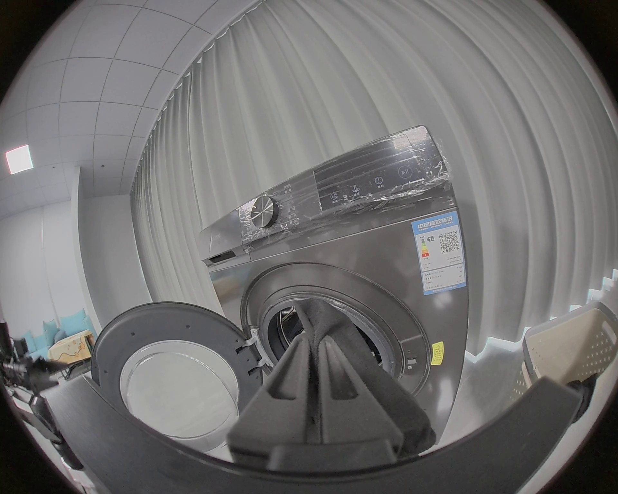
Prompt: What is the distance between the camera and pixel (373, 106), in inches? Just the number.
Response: 20.1

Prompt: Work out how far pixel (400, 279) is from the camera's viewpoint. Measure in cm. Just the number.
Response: 22.6

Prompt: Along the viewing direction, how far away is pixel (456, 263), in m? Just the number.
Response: 0.185

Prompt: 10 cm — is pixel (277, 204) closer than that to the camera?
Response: no

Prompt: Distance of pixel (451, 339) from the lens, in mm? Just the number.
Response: 199

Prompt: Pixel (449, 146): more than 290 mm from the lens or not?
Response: yes

